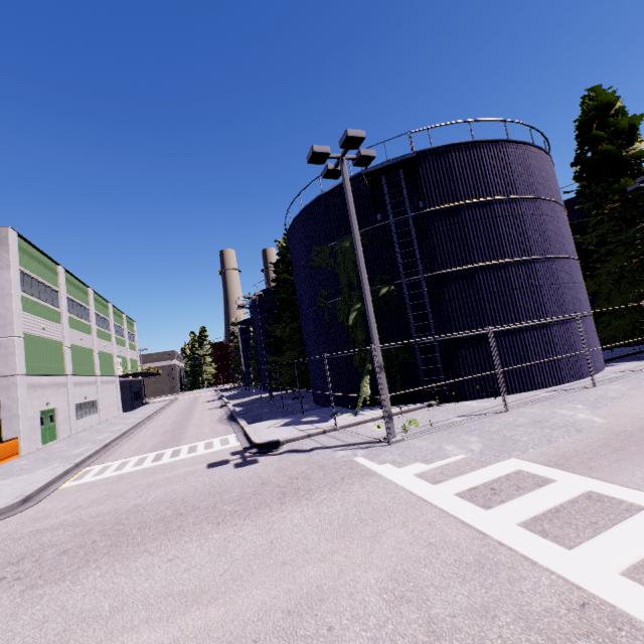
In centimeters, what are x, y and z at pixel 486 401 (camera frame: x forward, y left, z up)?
(1382, -706, -343)

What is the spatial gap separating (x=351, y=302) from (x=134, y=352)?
173ft

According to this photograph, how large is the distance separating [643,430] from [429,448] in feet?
17.3

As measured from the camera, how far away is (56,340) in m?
27.1

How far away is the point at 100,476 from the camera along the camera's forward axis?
1252 cm

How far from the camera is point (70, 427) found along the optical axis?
27547 millimetres

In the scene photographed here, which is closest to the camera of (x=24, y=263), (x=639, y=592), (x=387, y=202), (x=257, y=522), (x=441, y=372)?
(x=639, y=592)

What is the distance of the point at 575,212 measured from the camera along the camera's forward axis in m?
25.5

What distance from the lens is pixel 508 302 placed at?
14.9 m

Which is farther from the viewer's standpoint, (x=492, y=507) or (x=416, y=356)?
(x=416, y=356)

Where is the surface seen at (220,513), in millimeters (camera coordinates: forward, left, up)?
(7371, 2315, -4388)

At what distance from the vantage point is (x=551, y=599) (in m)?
3.67

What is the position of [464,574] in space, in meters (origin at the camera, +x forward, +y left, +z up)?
(4.28, -1.89, -3.35)

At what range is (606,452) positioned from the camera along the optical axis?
7250 millimetres

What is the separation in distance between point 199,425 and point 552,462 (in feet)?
66.3

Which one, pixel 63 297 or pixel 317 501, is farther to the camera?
pixel 63 297

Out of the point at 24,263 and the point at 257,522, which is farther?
the point at 24,263

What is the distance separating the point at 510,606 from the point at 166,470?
1152 cm

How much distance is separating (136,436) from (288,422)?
1238 cm

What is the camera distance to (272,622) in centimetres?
400

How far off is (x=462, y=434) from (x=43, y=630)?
32.4 feet

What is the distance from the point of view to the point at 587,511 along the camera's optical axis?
204 inches

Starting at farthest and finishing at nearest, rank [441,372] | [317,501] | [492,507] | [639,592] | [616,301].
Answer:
[616,301] → [441,372] → [317,501] → [492,507] → [639,592]
